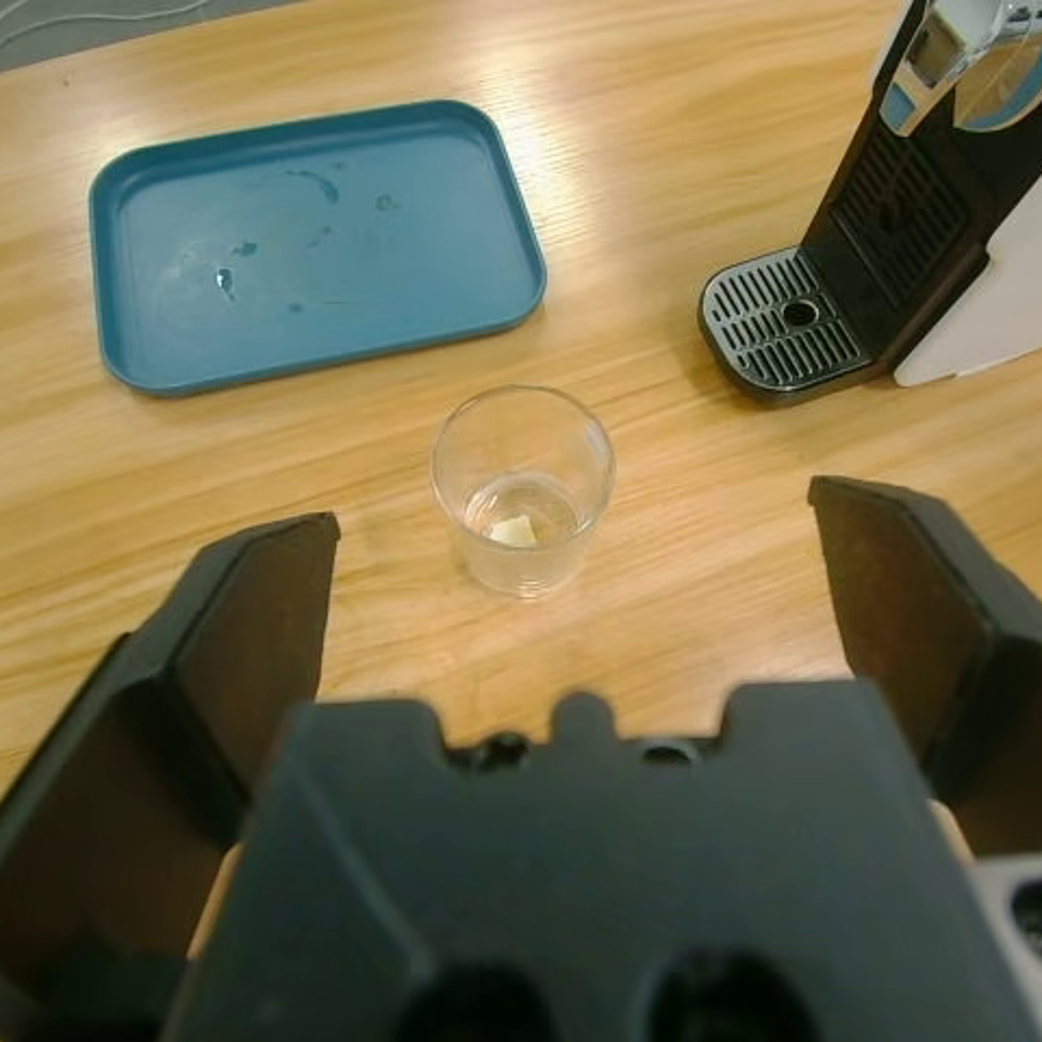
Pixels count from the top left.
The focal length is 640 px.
### Roughly how far is the worktop near x=31, y=500 from the blue tray near x=322, y=242 in the actual scene?
about 20.6 cm

### What's the distance from my viewpoint to the blue tray near x=322, y=242?
about 37.3 cm

### Tell me how long the blue tray near x=322, y=242 is, end to end.
about 24.3 cm

